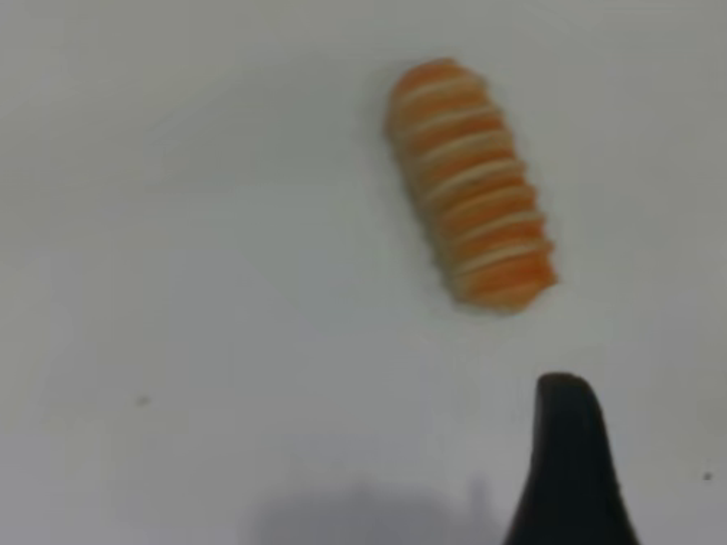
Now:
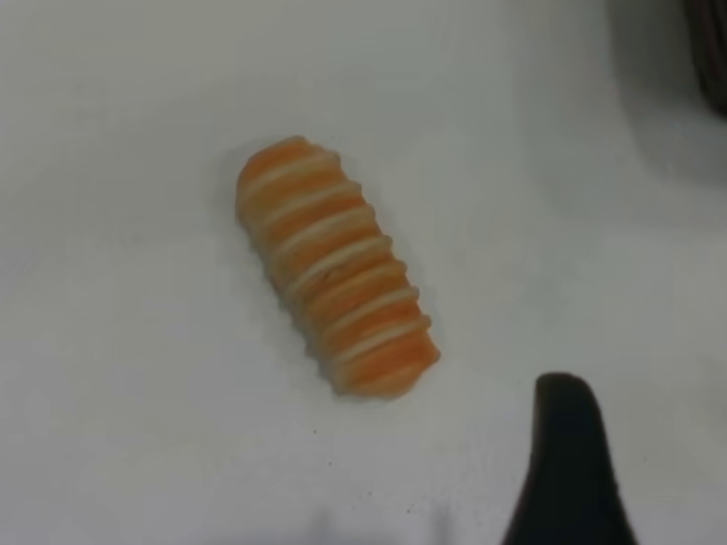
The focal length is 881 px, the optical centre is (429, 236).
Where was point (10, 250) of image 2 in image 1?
[180, 134]
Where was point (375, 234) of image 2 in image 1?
[510, 157]
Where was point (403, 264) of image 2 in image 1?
[533, 189]
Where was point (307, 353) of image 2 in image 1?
[433, 263]
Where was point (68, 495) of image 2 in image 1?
[208, 356]
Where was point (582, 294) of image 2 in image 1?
[706, 243]
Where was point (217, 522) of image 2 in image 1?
[334, 401]
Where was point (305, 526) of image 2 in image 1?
[412, 418]
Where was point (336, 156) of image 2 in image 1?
[482, 80]
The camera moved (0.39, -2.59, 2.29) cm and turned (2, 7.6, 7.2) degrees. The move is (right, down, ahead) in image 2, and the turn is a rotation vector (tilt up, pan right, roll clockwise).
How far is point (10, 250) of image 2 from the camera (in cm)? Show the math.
Same point in image 1: (180, 134)
Lens distortion: small
With the camera's turn undone = (180, 134) rotated by (-2, -7.6, -7.2) degrees = (40, 202)
Shift in y = 202 - 250 = -48 px
Pixels from centre = 202 - 236 = -34 px
Depth = (focal length × move down - pixels from centre × move ahead) / shift = (881 × (-2.59) - (-34) × 2.29) / (-48) = (-2281.79 - (-77.86)) / (-48) = -2203.93 / (-48) = 45.9 cm
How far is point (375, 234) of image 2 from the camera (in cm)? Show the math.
Same point in image 1: (510, 157)
Lens distortion: small
With the camera's turn undone = (510, 157) rotated by (-2, -7.6, -7.2) degrees = (385, 186)
Shift in y = 186 - 234 = -48 px
Pixels from centre = 186 - 236 = -50 px
Depth = (focal length × move down - pixels from centre × move ahead) / shift = (881 × (-2.59) - (-50) × 2.29) / (-48) = (-2281.79 - (-114.5)) / (-48) = -2167.29 / (-48) = 45.2 cm
